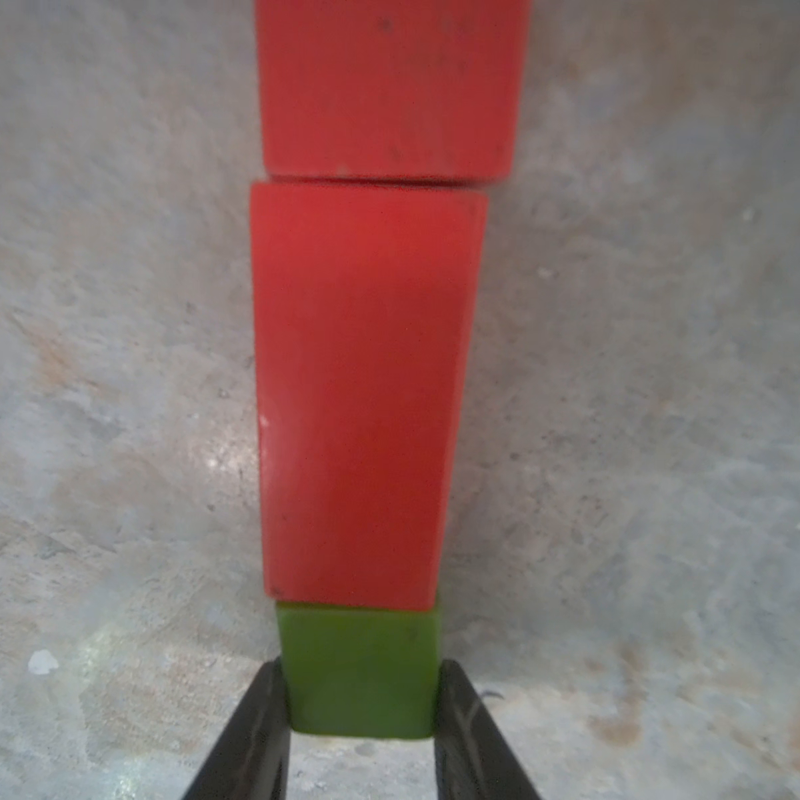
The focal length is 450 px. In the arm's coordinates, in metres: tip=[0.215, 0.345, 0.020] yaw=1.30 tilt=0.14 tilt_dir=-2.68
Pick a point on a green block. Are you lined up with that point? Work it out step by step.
Green block: pixel (358, 657)
Spot straight below the gripper: (363, 676)
Offset right in the picture ≈ -0.001 m
Offset up in the picture ≈ 0.014 m
Picture right, in the arm's axes = (cos(yaw), sin(yaw)) = (cos(1.30), sin(1.30)) = (0.267, 0.964)
Picture up, in the arm's axes = (-sin(yaw), cos(yaw)) = (-0.964, 0.267)
Move = offset right × picture right + offset up × picture up = -0.001 × (0.267, 0.964) + 0.014 × (-0.964, 0.267) = (-0.014, 0.003) m
New position = tip + move = (0.215, 0.345) + (-0.014, 0.003) = (0.201, 0.348) m
Distance to move = √((-0.014)² + 0.003²) = 0.014 m
Lined up (within 0.02 m)? 0.014 < 0.02, so yes
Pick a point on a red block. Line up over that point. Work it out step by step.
Red block: pixel (362, 504)
Spot straight below the gripper: (363, 676)
Offset right in the picture ≈ 0.000 m
Offset up in the picture ≈ 0.045 m
Picture right, in the arm's axes = (cos(yaw), sin(yaw)) = (cos(1.30), sin(1.30)) = (0.267, 0.964)
Picture up, in the arm's axes = (-sin(yaw), cos(yaw)) = (-0.964, 0.267)
Move = offset right × picture right + offset up × picture up = 0.000 × (0.267, 0.964) + 0.045 × (-0.964, 0.267) = (-0.043, 0.012) m
New position = tip + move = (0.215, 0.345) + (-0.043, 0.012) = (0.172, 0.357) m
Distance to move = √((-0.043)² + 0.012²) = 0.045 m
Lined up before the move (within 0.02 m)? 0.045 ≥ 0.02, so no
